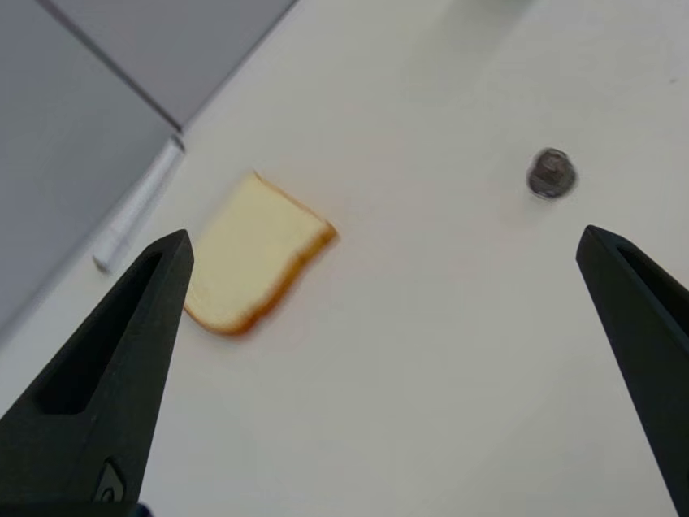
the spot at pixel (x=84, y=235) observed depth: 553 mm
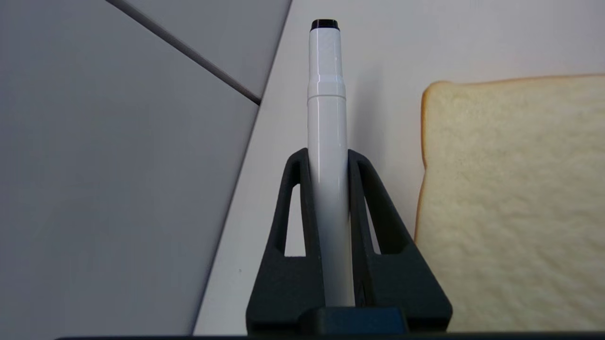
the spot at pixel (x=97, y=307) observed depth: 157 mm
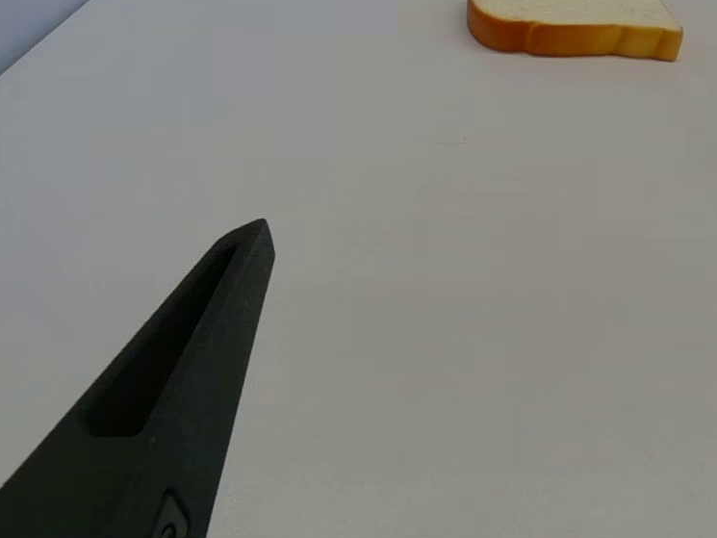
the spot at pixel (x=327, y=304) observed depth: 243 mm
